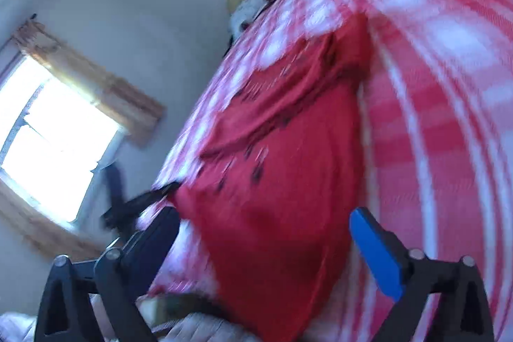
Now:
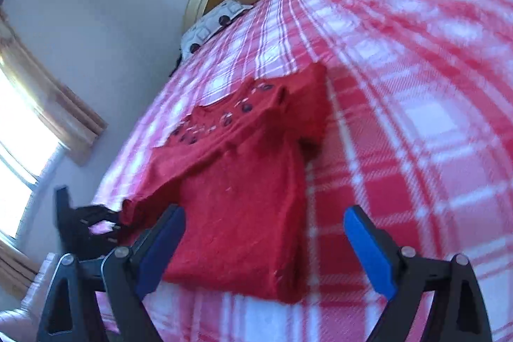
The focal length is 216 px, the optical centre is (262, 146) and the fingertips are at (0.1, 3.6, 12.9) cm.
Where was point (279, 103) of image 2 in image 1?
[328, 48]
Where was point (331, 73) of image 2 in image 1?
[372, 20]
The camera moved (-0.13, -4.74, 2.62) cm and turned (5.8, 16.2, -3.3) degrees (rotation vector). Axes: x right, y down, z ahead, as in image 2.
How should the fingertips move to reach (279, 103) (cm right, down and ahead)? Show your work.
Match in image 1: (328, 48)
Lens distortion: too large to triangulate
Depth ~ 23.7 cm
Right of the camera ~ 1.9 cm
Down from the camera ~ -4.9 cm
Offset = (right, down, depth) - fingertips = (1.9, -4.9, 23.7) - (0.1, 3.6, 12.9) = (1.8, -8.5, 10.8) cm
Is that point where the fingertips would close? no
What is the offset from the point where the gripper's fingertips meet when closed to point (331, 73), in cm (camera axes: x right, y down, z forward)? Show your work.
Match in image 1: (372, 20)
Lens distortion: too large to triangulate
Depth ~ 26.4 cm
Right of the camera ~ 9.2 cm
Down from the camera ~ -9.8 cm
Offset = (right, down, depth) - fingertips = (9.2, -9.8, 26.4) - (0.1, 3.6, 12.9) = (9.1, -13.4, 13.5) cm
Is that point where the fingertips would close? no
